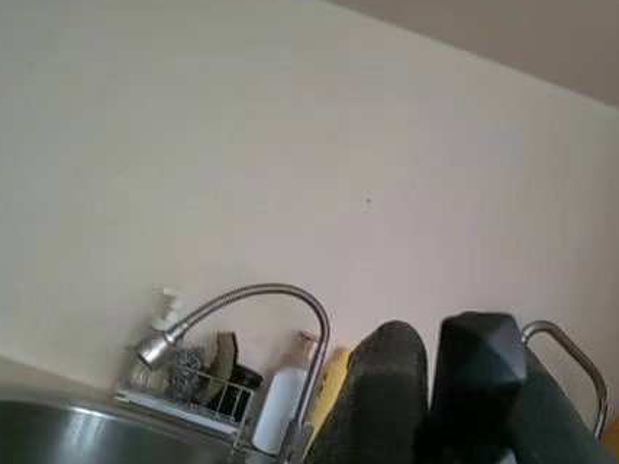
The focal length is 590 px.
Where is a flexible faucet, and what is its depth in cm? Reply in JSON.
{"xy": [154, 350], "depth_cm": 68.7}
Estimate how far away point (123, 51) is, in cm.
94.5
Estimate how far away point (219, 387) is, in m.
0.867
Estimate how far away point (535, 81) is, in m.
0.999
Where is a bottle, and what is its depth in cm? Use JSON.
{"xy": [283, 396], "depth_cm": 87.5}
